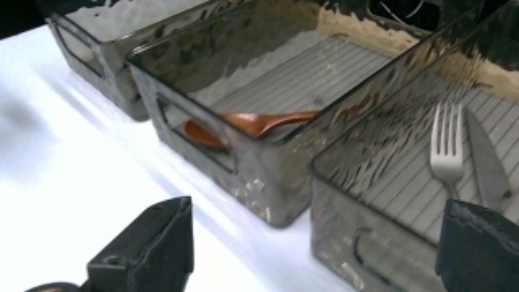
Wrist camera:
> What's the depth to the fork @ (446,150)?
Seen from the camera, the fork @ (446,150) lies at a depth of 27 cm.
